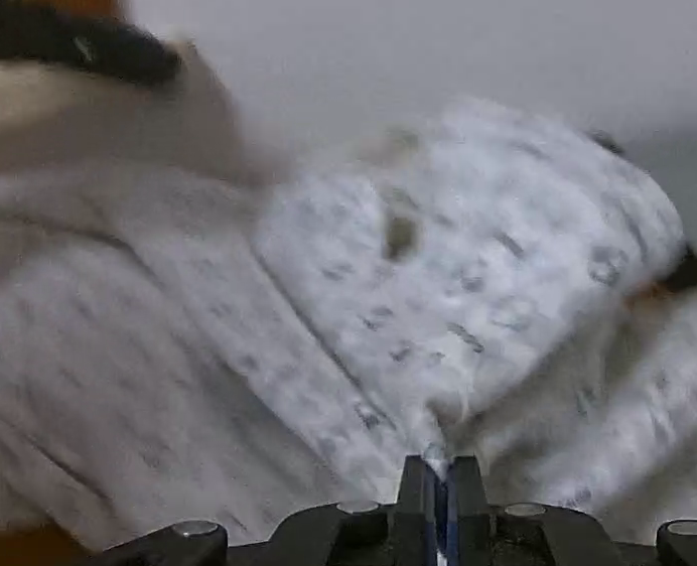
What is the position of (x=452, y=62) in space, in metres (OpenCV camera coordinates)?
(0.060, -0.132, 0.437)

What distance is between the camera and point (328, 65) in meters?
0.440

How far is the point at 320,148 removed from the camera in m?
0.465

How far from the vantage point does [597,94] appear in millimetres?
441

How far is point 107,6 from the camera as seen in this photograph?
1.356ft

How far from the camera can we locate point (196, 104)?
452mm

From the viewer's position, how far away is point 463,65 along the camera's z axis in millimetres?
437

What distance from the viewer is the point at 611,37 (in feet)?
1.387

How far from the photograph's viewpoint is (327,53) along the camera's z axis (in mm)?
436

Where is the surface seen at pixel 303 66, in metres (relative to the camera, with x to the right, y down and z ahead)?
(-0.028, -0.128, 0.440)

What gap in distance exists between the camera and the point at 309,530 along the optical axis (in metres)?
0.092
